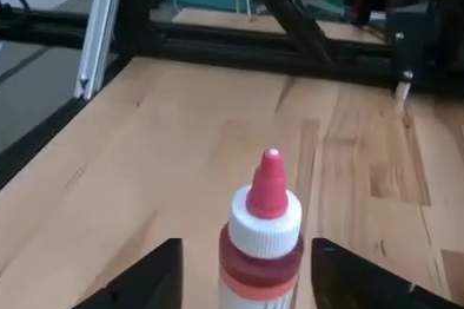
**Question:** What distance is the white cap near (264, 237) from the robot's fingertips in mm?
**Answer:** 28 millimetres

